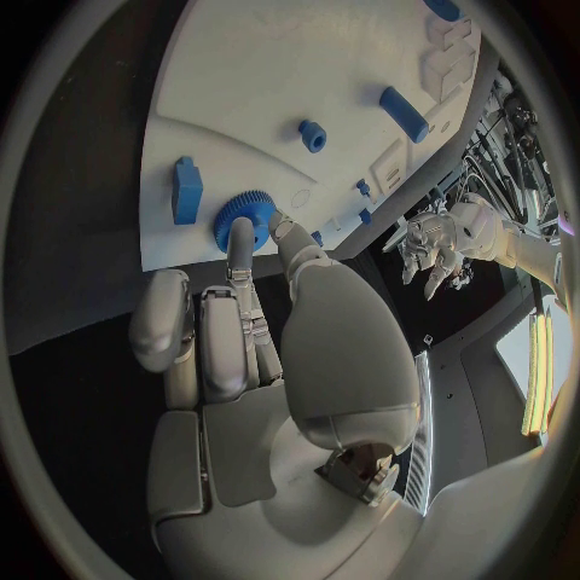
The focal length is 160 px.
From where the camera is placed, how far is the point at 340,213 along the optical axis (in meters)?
0.236

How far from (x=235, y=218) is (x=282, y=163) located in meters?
0.049

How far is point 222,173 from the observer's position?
0.091 metres

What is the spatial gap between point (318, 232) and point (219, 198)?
0.563ft

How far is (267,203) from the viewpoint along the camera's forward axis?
122 millimetres

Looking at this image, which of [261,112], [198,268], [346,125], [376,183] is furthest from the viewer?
[376,183]

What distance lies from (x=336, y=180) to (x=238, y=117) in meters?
0.118

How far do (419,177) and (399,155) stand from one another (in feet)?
0.732

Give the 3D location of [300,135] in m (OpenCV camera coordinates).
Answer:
(0.009, -0.075, 0.082)

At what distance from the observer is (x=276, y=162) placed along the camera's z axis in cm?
10.5

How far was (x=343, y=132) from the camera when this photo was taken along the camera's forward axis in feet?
0.304

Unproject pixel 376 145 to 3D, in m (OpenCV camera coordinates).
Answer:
(0.099, -0.125, 0.133)

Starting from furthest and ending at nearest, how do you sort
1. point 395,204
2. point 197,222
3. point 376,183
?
point 395,204, point 376,183, point 197,222

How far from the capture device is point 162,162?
0.205 feet

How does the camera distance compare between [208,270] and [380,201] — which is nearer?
[208,270]

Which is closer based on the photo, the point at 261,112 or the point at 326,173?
the point at 261,112

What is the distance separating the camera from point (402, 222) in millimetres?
1251

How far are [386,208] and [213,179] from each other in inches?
16.17

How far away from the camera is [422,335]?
88.80 inches

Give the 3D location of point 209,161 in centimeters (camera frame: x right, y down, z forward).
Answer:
(-4.5, -6.1, 7.9)

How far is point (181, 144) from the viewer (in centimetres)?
6.2

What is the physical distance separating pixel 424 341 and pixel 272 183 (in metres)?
3.367

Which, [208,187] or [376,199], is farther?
[376,199]
